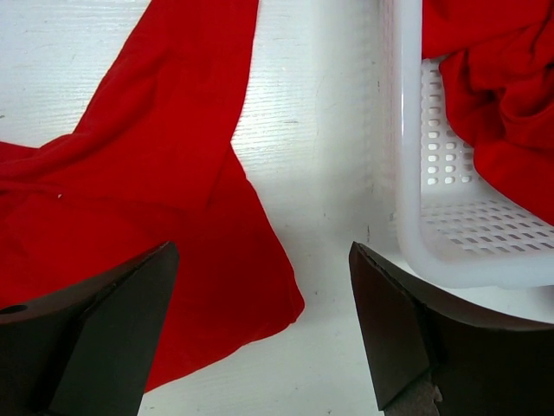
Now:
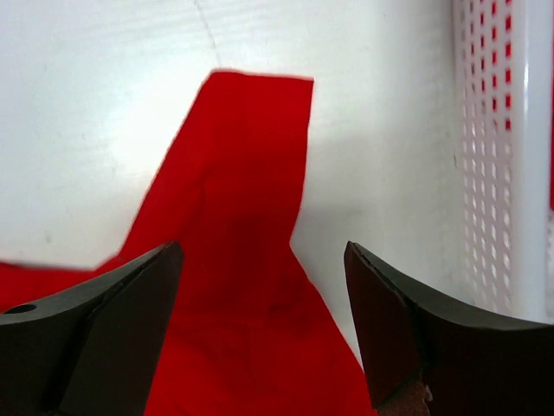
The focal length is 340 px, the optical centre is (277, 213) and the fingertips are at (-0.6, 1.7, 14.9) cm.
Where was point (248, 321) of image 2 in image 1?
[188, 210]
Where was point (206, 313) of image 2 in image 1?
[149, 197]
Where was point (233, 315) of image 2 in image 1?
[174, 202]
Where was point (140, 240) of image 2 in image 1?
[95, 118]
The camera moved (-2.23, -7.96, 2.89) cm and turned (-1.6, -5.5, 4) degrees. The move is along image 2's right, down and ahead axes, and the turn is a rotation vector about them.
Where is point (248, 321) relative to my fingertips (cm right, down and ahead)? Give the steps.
In image 1: (188, 210)
Lens distortion: small
Without the rotation = (188, 210) rotated by (1.6, 5.5, -4) degrees = (222, 206)
Disparity in y = 206 - 321 = -115 px
Pixels from centre = 206 - 213 = -7 px
Depth = (focal length · move down - pixels from centre · move ahead) / disparity = (340 · (-7.96) - (-7) · 2.89) / (-115) = (-2706.4 - (-20.23)) / (-115) = -2686.17 / (-115) = 23.4 cm
Right of the camera = (x - centre x) · depth / focal length = (248 - 277) · 23.4 / 340 = -2.0 cm
Down from the camera = (y - centre y) · depth / focal length = (321 - 213) · 23.4 / 340 = 7.4 cm
Offset = (right, down, depth) - fingertips = (-2.0, 7.4, 23.4) - (-0.6, 1.7, 14.9) = (-1.4, 5.7, 8.5) cm
Between the fingers? no
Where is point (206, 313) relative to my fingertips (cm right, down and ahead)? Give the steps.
In image 1: (149, 197)
Lens distortion: small
Without the rotation = (149, 197) rotated by (1.6, 5.5, -4) degrees = (184, 196)
Disparity in y = 196 - 313 = -117 px
Pixels from centre = 196 - 213 = -17 px
Depth = (focal length · move down - pixels from centre · move ahead) / disparity = (340 · (-7.96) - (-17) · 2.89) / (-117) = (-2706.4 - (-49.13)) / (-117) = -2657.27 / (-117) = 22.7 cm
Right of the camera = (x - centre x) · depth / focal length = (206 - 277) · 22.7 / 340 = -4.7 cm
Down from the camera = (y - centre y) · depth / focal length = (313 - 213) · 22.7 / 340 = 6.7 cm
Offset = (right, down, depth) - fingertips = (-4.7, 6.7, 22.7) - (-0.6, 1.7, 14.9) = (-4.1, 5.0, 7.8) cm
Between the fingers? no
